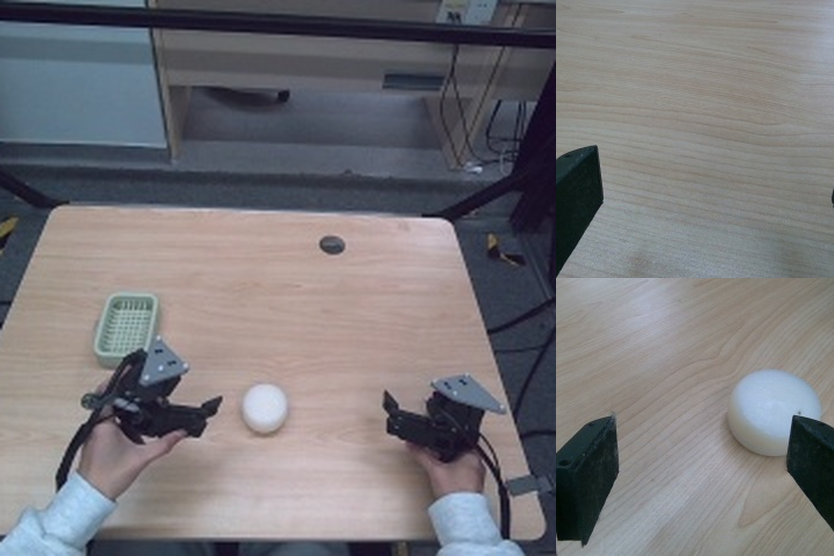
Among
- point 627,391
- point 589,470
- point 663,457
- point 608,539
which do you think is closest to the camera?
point 589,470

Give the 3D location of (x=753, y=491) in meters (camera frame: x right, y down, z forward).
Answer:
(0.042, 0.054, 0.186)

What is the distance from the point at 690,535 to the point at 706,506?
0.88 inches

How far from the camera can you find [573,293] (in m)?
0.31

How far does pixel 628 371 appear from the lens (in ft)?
0.80

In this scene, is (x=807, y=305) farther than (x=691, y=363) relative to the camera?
Yes

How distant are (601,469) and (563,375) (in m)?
0.19

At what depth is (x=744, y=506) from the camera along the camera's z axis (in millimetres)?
180

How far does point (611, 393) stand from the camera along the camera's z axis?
0.747 feet

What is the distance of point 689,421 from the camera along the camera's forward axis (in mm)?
215

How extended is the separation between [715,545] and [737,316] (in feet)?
0.78

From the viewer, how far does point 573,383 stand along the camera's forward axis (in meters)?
0.23

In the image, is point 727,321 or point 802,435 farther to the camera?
point 727,321

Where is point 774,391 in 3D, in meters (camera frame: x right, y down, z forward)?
(0.057, -0.019, 0.188)

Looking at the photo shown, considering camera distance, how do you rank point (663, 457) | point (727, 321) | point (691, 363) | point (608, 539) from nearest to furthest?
point (608, 539)
point (663, 457)
point (691, 363)
point (727, 321)

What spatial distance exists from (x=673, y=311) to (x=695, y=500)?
218mm

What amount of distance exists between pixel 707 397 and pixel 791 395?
0.237 feet

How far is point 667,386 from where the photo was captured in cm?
23.5

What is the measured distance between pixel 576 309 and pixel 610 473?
0.896ft

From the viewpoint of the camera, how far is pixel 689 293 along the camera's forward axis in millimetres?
314

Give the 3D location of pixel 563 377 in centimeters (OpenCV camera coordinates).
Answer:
(-12.7, -3.8, 23.5)

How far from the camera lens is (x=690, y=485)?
0.611ft

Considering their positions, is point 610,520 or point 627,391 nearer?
point 610,520
